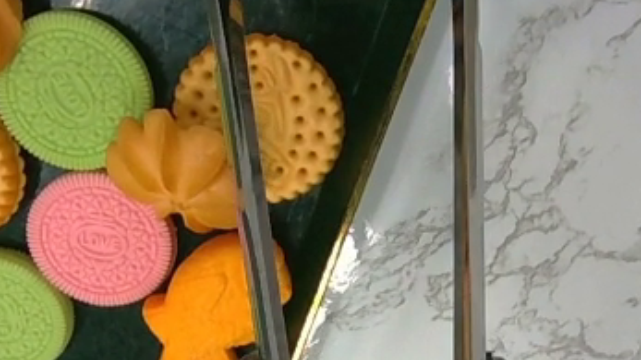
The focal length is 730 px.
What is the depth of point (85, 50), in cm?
19.6
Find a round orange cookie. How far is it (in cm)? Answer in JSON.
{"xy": [296, 96], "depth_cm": 20.0}
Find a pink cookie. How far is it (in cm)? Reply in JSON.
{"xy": [98, 242], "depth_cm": 22.0}
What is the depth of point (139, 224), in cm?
21.8
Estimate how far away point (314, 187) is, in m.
0.220
